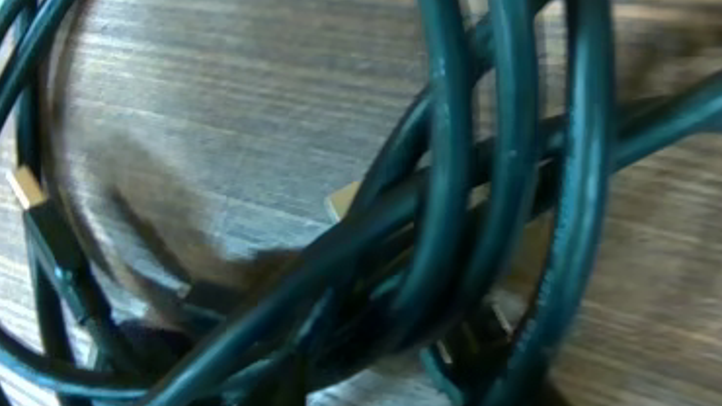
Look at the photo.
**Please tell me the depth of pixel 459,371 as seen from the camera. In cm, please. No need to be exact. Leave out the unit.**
11

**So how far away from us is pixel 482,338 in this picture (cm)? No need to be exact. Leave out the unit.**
10

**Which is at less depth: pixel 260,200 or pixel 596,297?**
pixel 596,297

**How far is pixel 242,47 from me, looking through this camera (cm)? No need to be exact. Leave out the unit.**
13

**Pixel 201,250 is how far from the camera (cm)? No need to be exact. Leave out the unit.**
15

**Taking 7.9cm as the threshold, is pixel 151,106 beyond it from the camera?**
yes

